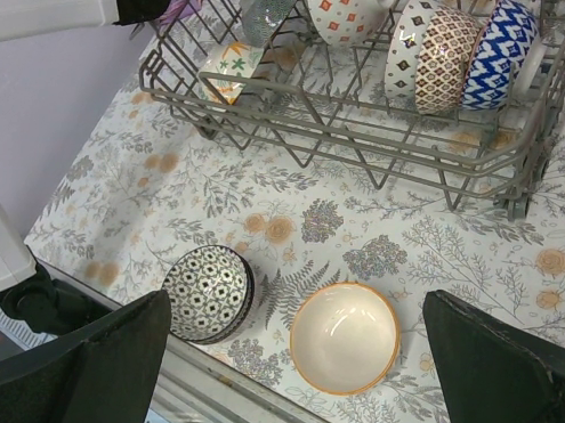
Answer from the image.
### How wide do my fingers need to spread to hold the blue-and-white bowl seen at <508, 35>?
47 millimetres

### i wonder if the cream bowl seen at <346, 334> is wider than 200 millimetres
Yes or no?
No

